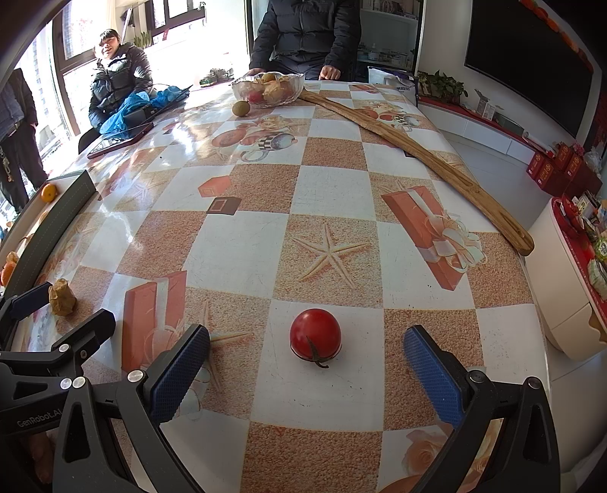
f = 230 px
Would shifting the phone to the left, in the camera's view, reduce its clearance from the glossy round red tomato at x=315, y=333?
no
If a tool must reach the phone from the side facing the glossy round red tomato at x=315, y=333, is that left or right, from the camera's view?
right
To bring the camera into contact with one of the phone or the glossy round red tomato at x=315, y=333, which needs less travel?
the glossy round red tomato
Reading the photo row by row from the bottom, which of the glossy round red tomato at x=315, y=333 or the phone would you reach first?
the glossy round red tomato
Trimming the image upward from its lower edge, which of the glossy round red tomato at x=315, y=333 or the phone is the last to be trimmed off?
the phone
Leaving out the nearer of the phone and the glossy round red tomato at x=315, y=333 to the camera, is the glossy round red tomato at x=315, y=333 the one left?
no
